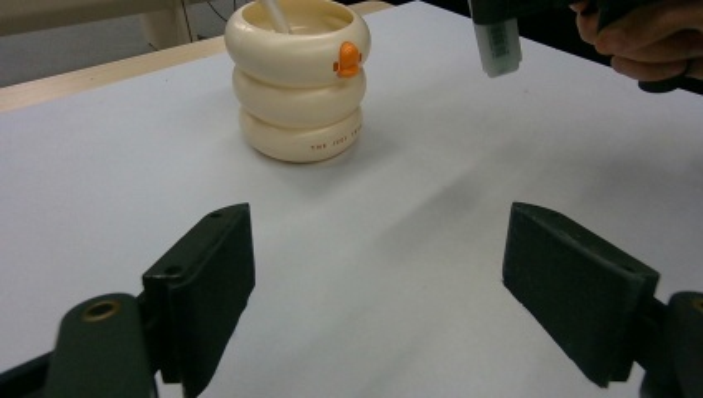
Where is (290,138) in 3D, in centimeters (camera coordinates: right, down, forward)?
(-4.5, -4.5, 26.9)

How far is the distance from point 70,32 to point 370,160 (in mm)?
2622

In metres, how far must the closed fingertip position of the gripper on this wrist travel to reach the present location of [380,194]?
0.160

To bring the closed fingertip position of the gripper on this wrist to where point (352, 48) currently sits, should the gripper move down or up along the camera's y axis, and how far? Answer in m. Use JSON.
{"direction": "up", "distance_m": 0.105}

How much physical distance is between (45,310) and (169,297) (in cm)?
18.7

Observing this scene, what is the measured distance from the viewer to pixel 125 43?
6.694 feet

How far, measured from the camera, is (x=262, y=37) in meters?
0.226

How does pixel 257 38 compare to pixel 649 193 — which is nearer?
pixel 257 38

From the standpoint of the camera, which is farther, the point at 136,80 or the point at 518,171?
the point at 136,80

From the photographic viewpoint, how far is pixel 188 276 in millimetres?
67

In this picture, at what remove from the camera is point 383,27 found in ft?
1.724

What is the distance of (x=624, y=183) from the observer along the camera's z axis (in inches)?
11.97

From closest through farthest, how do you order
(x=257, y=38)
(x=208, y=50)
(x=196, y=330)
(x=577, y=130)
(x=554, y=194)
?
(x=196, y=330) → (x=257, y=38) → (x=554, y=194) → (x=577, y=130) → (x=208, y=50)

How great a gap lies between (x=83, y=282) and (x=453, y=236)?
0.751 ft

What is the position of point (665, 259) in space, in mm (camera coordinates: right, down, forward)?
(217, 42, 247)

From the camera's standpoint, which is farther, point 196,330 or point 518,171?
point 518,171

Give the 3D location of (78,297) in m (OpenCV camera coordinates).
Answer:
(-0.151, 0.055, 0.198)

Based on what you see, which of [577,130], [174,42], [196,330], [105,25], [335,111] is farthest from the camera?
[105,25]

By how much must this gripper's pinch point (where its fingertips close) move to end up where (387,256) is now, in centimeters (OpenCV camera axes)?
(1.3, 2.9, 11.9)

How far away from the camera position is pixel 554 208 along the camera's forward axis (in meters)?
0.276

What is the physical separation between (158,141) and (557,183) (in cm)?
33.5

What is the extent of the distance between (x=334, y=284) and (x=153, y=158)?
0.183 meters

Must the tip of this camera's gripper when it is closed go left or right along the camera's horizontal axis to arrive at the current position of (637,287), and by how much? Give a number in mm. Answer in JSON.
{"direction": "right", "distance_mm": 42}

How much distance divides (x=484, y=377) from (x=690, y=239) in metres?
0.207

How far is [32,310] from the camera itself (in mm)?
190

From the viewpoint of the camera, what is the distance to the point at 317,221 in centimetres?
25.0

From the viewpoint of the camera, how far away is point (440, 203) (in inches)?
10.69
